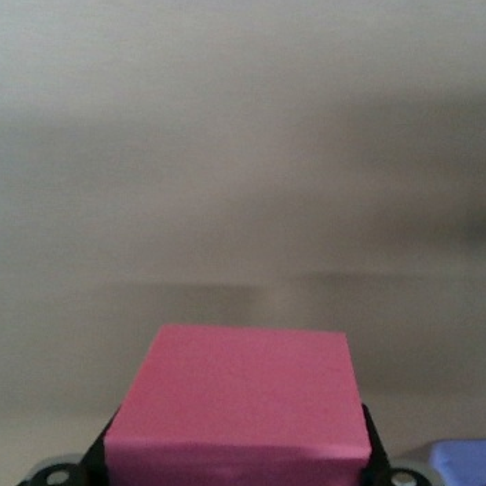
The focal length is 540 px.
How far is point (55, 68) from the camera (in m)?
0.207
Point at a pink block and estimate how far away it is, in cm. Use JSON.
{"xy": [238, 439], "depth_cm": 11.9}
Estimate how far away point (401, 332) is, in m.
0.252
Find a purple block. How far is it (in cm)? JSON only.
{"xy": [474, 464], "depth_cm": 25.9}
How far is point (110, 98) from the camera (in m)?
0.212
